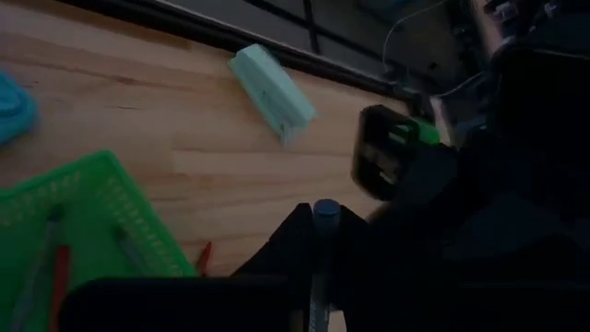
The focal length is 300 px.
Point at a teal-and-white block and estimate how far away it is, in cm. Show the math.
Pixel: (272, 90)
Edge pixels: (243, 49), (301, 130)
Size in the image = √((301 − 243)² + (130 − 49)²) = 100 px
Physical size ≈ 11.4 cm
Depth = focal length × physical size ÷ size in the image = 300 × 11.4 ÷ 100 = 34.2 cm
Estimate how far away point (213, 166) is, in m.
0.314
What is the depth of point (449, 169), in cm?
12.8
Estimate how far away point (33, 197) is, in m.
0.187
